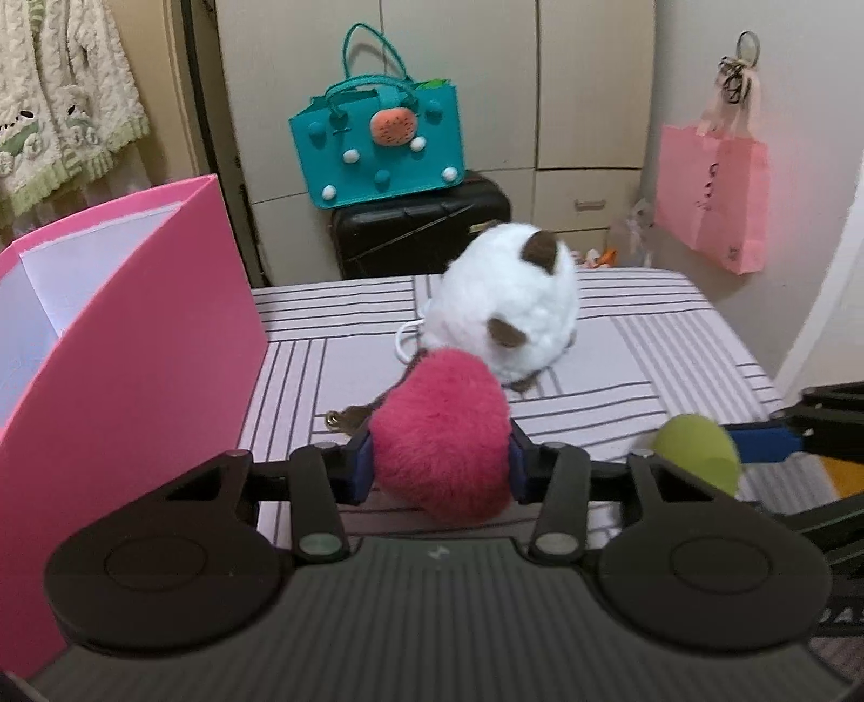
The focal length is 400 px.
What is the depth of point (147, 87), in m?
0.674
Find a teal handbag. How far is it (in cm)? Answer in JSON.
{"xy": [379, 137], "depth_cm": 62.7}
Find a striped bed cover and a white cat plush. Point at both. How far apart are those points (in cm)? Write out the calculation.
Striped bed cover: at (652, 354), depth ≈ 22.0 cm
White cat plush: at (505, 303), depth ≈ 17.2 cm
Difference in the image plane ≈ 10.5 cm
Depth difference = 22.0 − 17.2 = 4.8 cm
Straight-line distance = √(difference in the image plane² + depth difference²) = √(10.5² + 4.8²) = 11.5 cm
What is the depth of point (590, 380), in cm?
20.7
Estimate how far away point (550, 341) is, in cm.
18.1
